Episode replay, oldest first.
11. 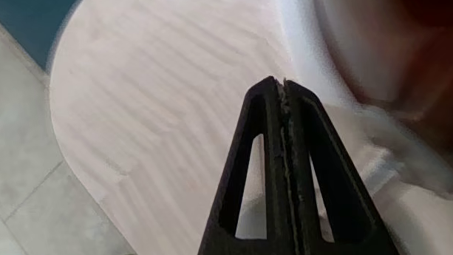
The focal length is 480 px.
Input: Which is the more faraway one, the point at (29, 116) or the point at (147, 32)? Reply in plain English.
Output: I think the point at (29, 116).
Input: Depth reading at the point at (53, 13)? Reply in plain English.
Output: Close to 36.1 inches.
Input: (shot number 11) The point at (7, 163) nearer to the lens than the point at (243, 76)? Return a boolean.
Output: false
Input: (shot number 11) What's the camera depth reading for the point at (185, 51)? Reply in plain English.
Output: It's roughly 17.2 inches from the lens.
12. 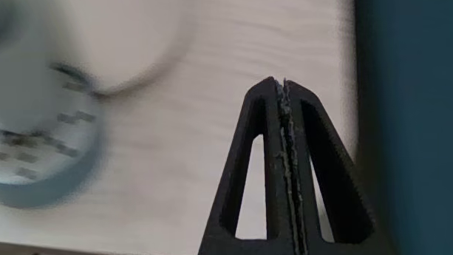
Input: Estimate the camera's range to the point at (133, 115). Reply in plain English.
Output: Somewhere near 17.7 inches.
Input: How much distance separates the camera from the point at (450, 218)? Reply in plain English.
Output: The camera is 27.4 inches from the point at (450, 218).
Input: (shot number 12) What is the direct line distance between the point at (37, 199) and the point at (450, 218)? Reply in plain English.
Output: ~22.7 inches
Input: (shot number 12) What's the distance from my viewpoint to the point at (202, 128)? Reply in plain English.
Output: I'd say 17.3 inches.
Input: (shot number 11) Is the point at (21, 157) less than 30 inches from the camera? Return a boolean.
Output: false
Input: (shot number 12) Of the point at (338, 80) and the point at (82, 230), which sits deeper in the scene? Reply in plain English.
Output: It would be the point at (338, 80).
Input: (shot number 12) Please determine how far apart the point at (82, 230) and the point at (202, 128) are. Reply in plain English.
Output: Just about 5.3 inches.
